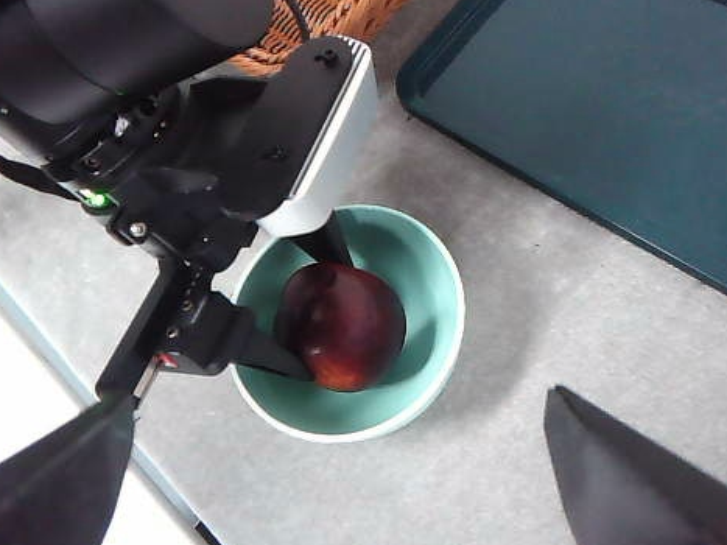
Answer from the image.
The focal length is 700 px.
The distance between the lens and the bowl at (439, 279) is 354 millimeters.
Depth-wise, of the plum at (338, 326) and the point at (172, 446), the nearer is the plum at (338, 326).
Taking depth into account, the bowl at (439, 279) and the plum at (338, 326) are 62 millimeters apart.
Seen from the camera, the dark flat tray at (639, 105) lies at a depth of 396 millimeters.
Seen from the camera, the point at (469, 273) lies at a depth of 389 millimeters.
